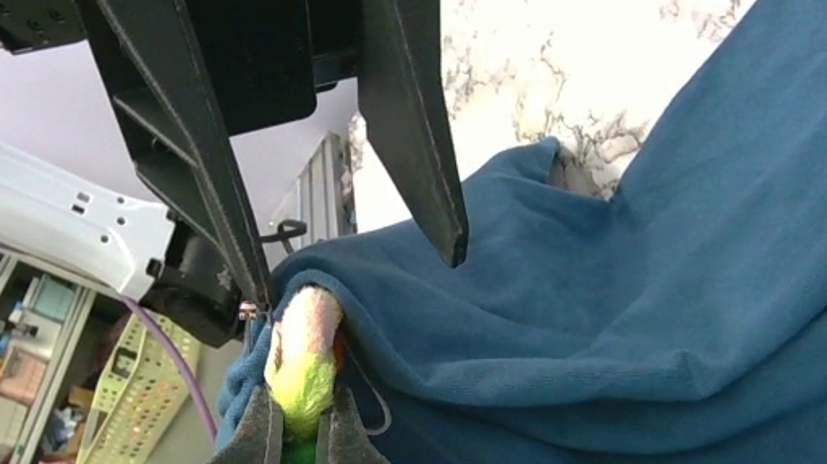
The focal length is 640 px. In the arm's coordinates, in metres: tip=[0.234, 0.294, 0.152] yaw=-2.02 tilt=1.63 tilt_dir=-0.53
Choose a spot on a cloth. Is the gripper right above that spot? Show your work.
Cloth: at (609, 417)
Spot straight below the gripper: (313, 401)
Offset right in the image ~ 0.015 m
Offset up in the image ~ 0.027 m, after correcting for the viewing angle (in raw pixels, the point is below the landing spot)
Image right, in the arm's axes = (cos(yaw), sin(yaw)) = (cos(-2.02), sin(-2.02)) = (-0.434, -0.901)
Image up, in the arm's axes = (-sin(yaw), cos(yaw)) = (0.901, -0.434)
Move = offset right * image right + offset up * image up = 0.015 * (-0.434, -0.901) + 0.027 * (0.901, -0.434) = (0.018, -0.025) m
Target = tip + move = (0.234, 0.294) + (0.018, -0.025) = (0.252, 0.269) m
Distance to move = sqrt(0.018**2 + (-0.025)**2) = 0.031 m
Lined up (within 0.02 m)? 0.031 >= 0.02, so no
